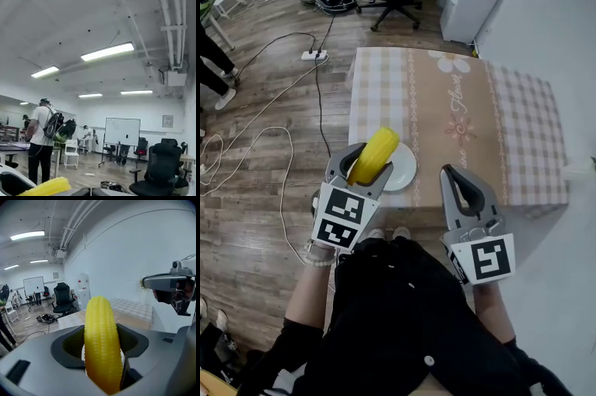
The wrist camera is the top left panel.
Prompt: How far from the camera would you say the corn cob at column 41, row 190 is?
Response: Approximately 156 mm.

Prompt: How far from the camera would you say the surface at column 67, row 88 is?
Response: Approximately 5876 mm.

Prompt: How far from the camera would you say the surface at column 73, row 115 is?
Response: Approximately 6107 mm.

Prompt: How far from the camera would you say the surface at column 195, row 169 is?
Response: Approximately 1080 mm.

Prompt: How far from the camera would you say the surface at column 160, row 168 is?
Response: Approximately 1574 mm.

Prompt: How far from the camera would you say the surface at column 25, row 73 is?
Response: Approximately 5126 mm.

